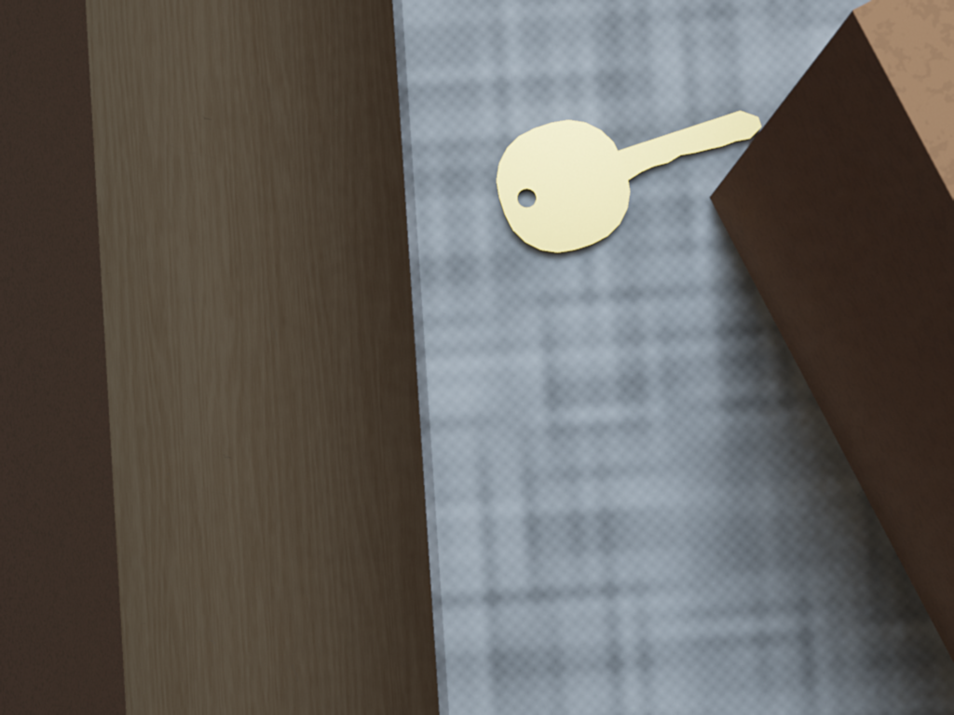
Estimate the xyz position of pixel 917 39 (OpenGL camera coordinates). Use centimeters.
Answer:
(5.4, 3.9, -25.6)

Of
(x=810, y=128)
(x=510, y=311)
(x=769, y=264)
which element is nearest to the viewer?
(x=810, y=128)

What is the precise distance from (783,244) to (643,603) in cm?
8.7

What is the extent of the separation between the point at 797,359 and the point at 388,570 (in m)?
0.76

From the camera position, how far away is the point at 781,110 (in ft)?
1.06

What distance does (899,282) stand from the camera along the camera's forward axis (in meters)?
0.30

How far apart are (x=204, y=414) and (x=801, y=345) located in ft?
2.58

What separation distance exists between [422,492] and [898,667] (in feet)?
2.46

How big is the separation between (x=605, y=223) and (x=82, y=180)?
753 millimetres

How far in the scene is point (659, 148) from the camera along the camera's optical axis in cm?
42.3

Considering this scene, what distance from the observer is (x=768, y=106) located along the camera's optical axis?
42.7cm

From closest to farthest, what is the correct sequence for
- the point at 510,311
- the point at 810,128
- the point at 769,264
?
1. the point at 810,128
2. the point at 769,264
3. the point at 510,311

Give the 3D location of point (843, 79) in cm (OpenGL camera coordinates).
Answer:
(4.9, 3.7, -27.7)

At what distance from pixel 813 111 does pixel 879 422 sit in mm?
86

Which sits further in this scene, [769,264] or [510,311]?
[510,311]

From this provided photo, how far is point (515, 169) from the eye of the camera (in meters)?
0.42

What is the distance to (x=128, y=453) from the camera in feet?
3.82

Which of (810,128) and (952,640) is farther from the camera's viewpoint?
(952,640)

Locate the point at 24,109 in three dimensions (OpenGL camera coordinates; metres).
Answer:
(-0.216, 0.118, -0.998)

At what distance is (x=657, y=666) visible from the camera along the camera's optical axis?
420mm

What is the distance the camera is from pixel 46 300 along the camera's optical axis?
1017 mm

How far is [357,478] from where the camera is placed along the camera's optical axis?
45.76 inches
